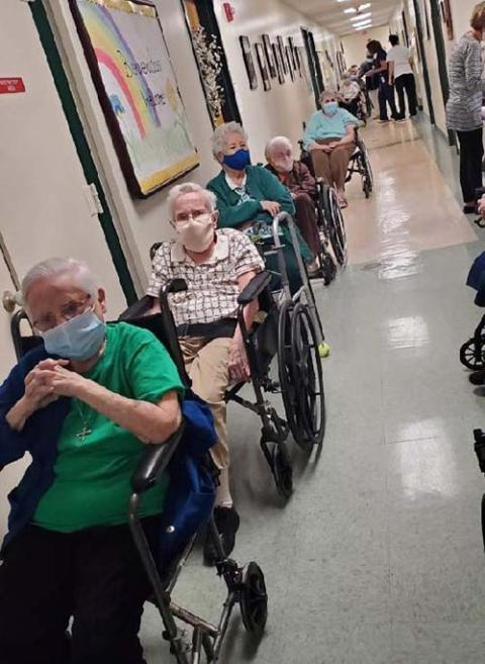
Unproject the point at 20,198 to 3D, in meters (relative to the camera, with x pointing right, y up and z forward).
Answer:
(-0.74, 0.45, 2.07)

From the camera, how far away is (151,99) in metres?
3.33

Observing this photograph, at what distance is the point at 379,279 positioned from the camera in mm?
3797

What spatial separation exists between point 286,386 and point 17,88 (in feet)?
4.56

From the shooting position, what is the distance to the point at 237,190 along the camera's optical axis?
3.09 metres

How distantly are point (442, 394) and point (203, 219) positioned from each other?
44.1 inches

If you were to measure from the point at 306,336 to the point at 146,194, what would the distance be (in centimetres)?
118

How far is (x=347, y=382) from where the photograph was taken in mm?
2674

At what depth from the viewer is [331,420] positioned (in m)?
2.42

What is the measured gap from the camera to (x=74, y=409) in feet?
4.39

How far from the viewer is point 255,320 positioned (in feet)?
7.07

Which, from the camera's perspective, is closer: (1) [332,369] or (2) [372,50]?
(1) [332,369]

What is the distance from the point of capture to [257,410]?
200 centimetres

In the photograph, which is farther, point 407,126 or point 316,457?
point 407,126

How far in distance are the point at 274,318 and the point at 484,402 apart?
82 centimetres

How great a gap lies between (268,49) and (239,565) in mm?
7040

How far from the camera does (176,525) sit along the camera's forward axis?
1.26 metres

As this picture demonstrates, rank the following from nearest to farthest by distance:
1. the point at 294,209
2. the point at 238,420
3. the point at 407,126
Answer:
the point at 238,420 → the point at 294,209 → the point at 407,126

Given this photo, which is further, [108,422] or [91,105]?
[91,105]

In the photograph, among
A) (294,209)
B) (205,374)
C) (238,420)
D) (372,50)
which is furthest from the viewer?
(372,50)

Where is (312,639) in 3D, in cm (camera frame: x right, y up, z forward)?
(17, -75, 151)

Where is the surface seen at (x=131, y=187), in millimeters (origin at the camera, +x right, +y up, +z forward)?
(-520, 679, 2900)

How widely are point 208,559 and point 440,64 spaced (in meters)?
6.70
